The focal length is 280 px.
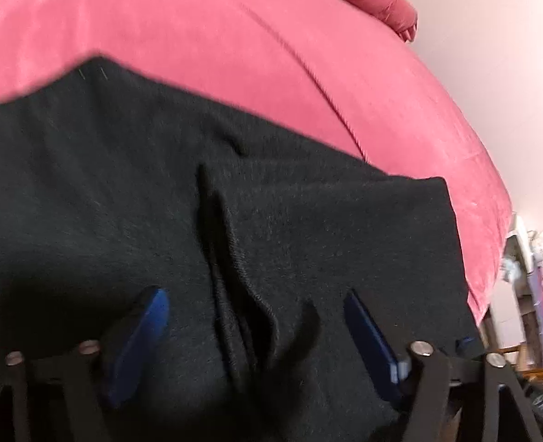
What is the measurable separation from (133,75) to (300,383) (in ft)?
0.703

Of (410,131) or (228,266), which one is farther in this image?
(410,131)

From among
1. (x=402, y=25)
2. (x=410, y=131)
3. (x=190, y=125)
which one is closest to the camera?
(x=190, y=125)

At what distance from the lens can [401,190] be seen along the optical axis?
9.14 inches

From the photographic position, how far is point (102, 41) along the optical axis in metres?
0.175

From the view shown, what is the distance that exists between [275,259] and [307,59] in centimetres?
28.6

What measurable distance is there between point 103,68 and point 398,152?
337mm

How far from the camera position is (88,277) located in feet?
0.355

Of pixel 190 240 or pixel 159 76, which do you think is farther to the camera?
pixel 159 76

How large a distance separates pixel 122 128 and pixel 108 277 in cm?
8.8

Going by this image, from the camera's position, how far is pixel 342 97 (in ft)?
1.036

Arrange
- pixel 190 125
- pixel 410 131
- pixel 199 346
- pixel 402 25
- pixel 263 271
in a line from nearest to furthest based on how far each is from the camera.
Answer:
pixel 199 346 < pixel 263 271 < pixel 190 125 < pixel 410 131 < pixel 402 25

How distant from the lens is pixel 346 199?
186 millimetres

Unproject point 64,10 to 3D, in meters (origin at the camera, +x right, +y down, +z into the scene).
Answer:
(-0.206, -0.213, 0.166)

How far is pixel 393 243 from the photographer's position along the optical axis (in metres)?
0.204

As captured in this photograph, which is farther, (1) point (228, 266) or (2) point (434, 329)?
(2) point (434, 329)

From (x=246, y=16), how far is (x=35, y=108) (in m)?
0.302

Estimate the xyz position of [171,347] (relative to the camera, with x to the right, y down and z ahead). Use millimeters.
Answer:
(-44, 57, 112)

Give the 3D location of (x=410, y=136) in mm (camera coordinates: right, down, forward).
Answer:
(218, -130, 392)

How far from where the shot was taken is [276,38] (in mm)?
312

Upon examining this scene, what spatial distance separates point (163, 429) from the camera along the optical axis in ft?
0.304

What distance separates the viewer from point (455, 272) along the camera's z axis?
9.86 inches

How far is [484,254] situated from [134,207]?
0.542 metres
